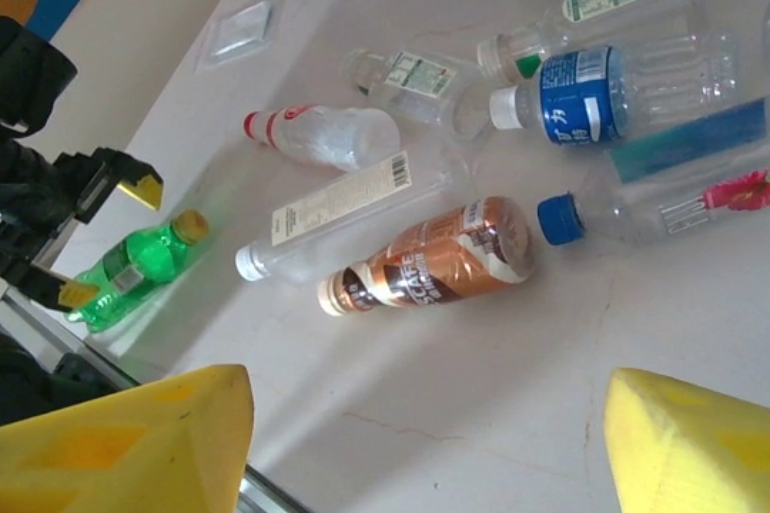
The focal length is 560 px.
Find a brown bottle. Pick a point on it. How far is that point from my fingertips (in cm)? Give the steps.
Where the fingertips would meet: at (428, 394), depth: about 9.4 cm
Brown bottle: at (431, 257), depth: about 35.7 cm
Forward = object depth - fingertip depth = 35.7 - 9.4 = 26.3 cm
Right of the fingertips: about 0.5 cm
Down from the fingertips: about 0.7 cm
Total distance = sqrt(forward^2 + right^2 + down^2) = sqrt(26.3^2 + 0.5^2 + 0.7^2) = 26.3 cm
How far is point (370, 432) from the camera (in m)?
0.38
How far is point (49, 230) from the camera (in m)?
0.46
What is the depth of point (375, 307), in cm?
43.0
